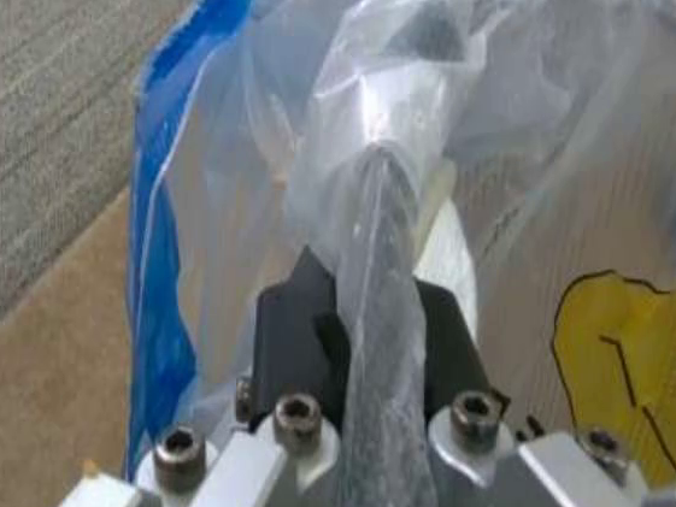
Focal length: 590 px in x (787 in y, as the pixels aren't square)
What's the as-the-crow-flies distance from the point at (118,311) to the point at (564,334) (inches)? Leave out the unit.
17.5
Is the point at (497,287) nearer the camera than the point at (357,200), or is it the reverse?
point at (357,200)
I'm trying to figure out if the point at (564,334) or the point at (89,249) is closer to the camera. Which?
point at (564,334)
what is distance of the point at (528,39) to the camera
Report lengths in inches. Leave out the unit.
6.1
